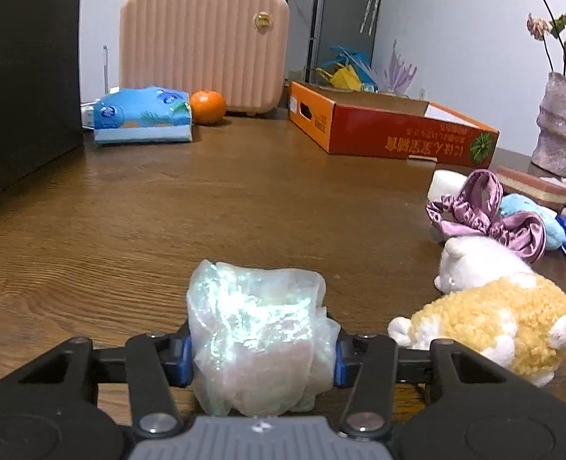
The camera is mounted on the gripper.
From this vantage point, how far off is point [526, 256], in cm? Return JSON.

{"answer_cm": 22.5}

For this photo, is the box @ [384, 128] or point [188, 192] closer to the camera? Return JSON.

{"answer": "point [188, 192]"}

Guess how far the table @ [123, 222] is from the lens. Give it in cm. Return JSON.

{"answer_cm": 26.6}

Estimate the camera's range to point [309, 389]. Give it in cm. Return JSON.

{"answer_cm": 10.9}

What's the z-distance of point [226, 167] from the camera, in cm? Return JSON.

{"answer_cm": 39.2}

